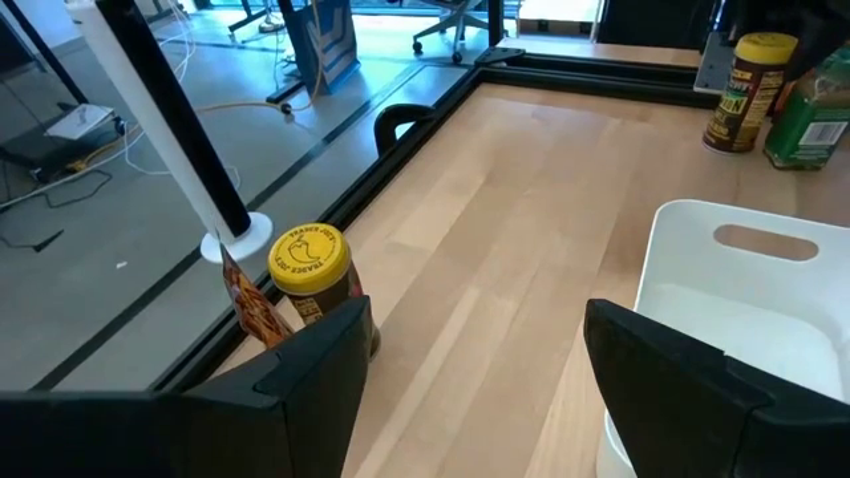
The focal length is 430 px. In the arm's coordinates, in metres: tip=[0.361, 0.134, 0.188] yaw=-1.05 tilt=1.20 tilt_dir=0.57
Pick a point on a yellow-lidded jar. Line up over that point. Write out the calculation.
Yellow-lidded jar: at (311, 264)
Going straight down, the gripper lands: below the picture
Gap right in the picture: about -0.091 m
Gap up in the picture: about 0.112 m
Picture right, in the arm's axes = (cos(yaw), sin(yaw)) = (cos(-1.05), sin(-1.05)) = (0.498, -0.867)
Picture up, in the arm's axes = (-sin(yaw), cos(yaw)) = (0.867, 0.498)
Move = gap right * picture right + gap up * picture up = -0.091 * (0.498, -0.867) + 0.112 * (0.867, 0.498) = (0.052, 0.135) m
New position = tip + move = (0.361, 0.134) + (0.052, 0.135) = (0.413, 0.269) m
Distance to move = sqrt(0.052^2 + 0.135^2) = 0.145 m
Lined up already (within 0.02 m)? 0.145 >= 0.02, so no
